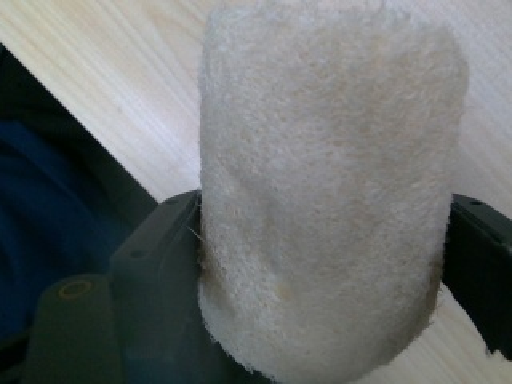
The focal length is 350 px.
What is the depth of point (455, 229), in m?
0.088
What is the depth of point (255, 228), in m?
0.072
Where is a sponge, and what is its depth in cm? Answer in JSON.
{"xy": [333, 84], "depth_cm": 6.0}
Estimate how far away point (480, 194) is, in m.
0.142
